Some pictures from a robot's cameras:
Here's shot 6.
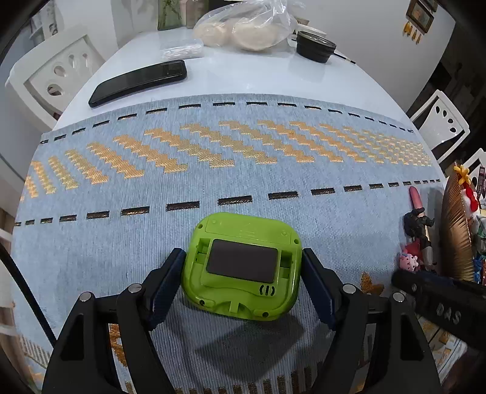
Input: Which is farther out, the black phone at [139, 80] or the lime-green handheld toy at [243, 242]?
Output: The black phone.
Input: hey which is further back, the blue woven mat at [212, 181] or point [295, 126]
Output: Farther: point [295, 126]
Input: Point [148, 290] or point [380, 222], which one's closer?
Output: Going with point [148, 290].
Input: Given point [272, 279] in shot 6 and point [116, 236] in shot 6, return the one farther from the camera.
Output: Farther: point [116, 236] in shot 6
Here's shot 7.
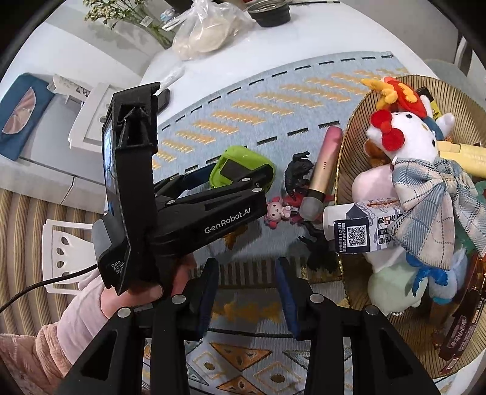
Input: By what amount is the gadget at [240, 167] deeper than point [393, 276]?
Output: By about 0.112 m.
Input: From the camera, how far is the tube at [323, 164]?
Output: Roughly 0.169 m from the viewpoint.
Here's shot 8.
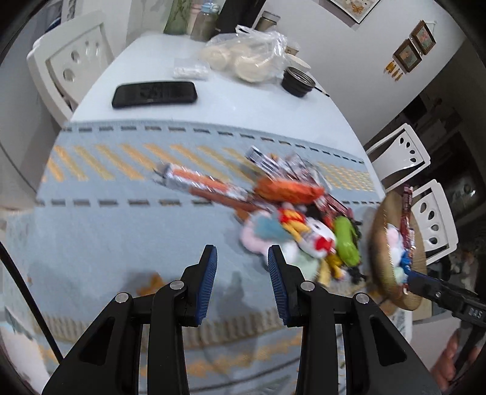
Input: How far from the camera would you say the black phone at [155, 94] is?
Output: Its depth is about 0.270 m.
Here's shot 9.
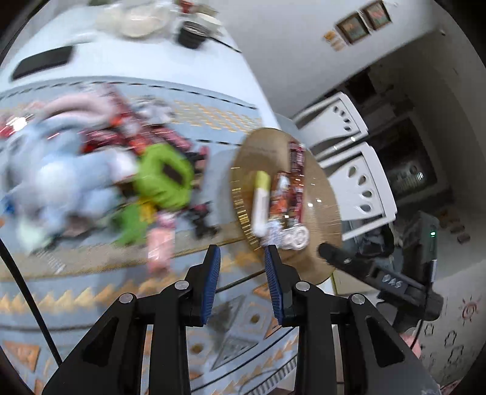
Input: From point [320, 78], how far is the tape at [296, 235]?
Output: I'd say 1.409 m.
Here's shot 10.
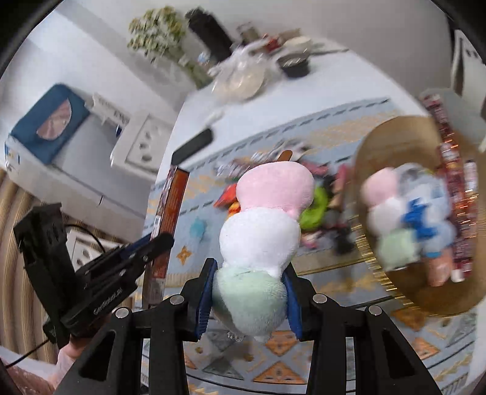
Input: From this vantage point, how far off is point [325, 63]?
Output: It's about 0.457 m away.
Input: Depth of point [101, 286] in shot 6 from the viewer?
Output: Approximately 0.100 m.
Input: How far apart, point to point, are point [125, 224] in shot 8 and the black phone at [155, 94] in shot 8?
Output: It's about 0.238 m.
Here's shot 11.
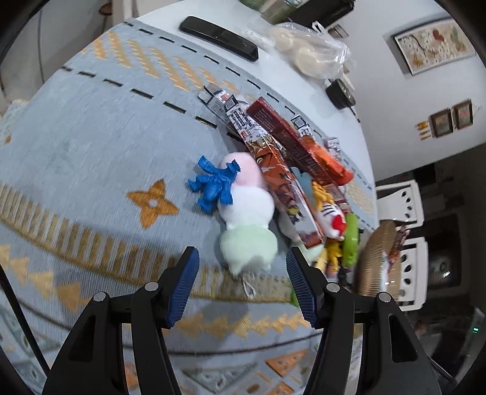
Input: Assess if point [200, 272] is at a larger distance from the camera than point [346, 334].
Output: yes
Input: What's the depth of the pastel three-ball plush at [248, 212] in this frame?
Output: The depth is 0.158 m.
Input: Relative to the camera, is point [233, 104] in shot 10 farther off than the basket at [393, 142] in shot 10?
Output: yes
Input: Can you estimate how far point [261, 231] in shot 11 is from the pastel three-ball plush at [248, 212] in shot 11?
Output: It comes to 0.020 m.
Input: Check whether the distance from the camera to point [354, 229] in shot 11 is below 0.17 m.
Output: no
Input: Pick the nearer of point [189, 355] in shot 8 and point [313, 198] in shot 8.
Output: Point [189, 355] in shot 8.
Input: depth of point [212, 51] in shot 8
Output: 0.354 m.
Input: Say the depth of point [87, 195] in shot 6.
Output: 0.128 m.
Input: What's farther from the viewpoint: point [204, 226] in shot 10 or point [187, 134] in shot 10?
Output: Point [187, 134] in shot 10 is further away.
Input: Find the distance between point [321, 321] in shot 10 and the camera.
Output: Estimated at 0.059 m.
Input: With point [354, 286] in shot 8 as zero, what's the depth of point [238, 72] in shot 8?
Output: The gap is 0.118 m.
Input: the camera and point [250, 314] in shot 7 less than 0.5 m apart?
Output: yes
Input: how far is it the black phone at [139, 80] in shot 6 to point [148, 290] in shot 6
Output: Just about 0.277 m.
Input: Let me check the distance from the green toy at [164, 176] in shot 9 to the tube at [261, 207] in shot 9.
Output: Just about 0.170 m.
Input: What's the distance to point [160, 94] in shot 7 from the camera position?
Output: Its depth is about 0.365 m.
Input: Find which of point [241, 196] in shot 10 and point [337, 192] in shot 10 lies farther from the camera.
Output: Point [337, 192] in shot 10 is further.
